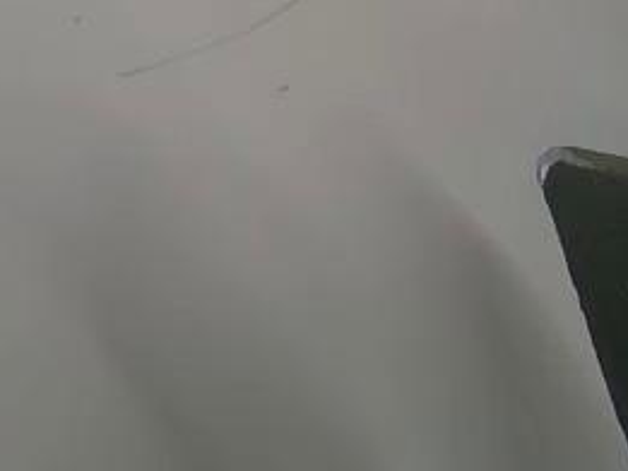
What distance separates pixel column 364, row 109 from pixel column 145, row 51, in m? Round it. Return JSON. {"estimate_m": 0.03}
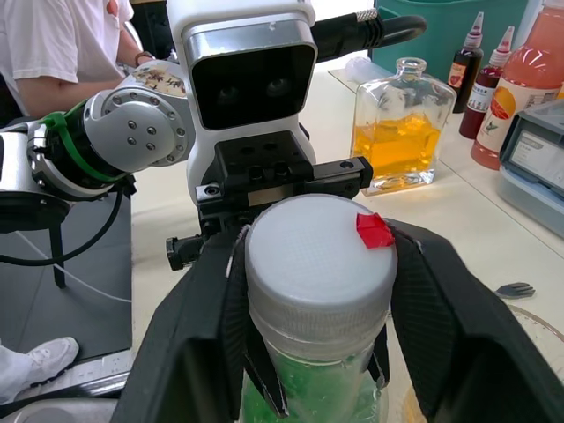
What distance separates pixel column 112, row 129 from the cap located at column 320, row 256, in m? Round it. Return JSON. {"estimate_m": 0.18}
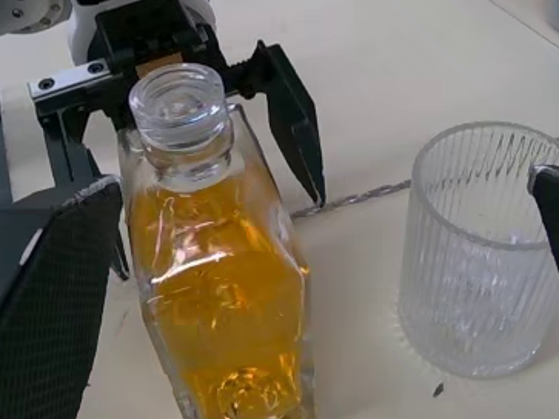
What distance separates pixel column 162, row 82 from pixel column 224, row 392, in m? Round it. Return JSON. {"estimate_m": 0.11}
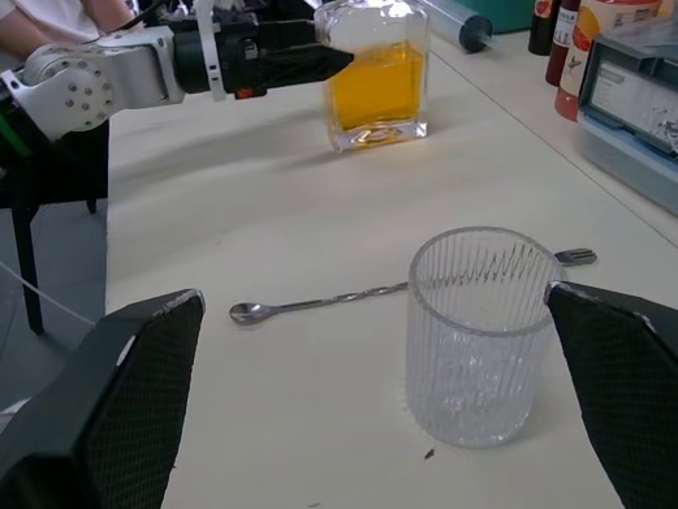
What distance separates pixel column 514, row 69 from pixel column 600, row 392, in m? Round it. Return JSON. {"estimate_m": 0.57}
